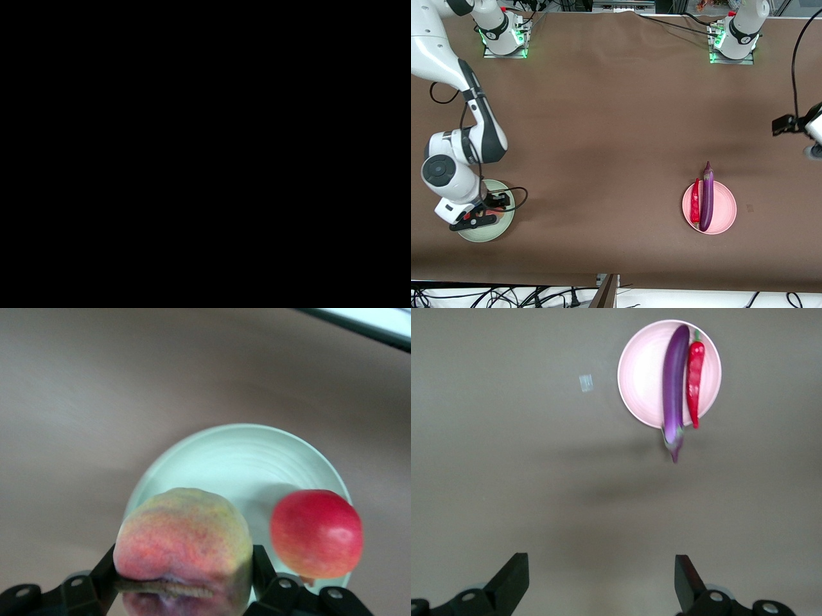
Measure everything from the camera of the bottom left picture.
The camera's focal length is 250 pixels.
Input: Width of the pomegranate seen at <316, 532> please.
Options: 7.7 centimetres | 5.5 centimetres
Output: 7.7 centimetres
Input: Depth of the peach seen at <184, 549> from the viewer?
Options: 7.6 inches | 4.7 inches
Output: 4.7 inches
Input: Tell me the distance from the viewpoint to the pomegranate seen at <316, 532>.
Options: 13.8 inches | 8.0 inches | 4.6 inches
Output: 8.0 inches
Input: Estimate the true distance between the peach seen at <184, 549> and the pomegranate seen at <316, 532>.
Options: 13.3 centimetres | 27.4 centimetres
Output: 13.3 centimetres
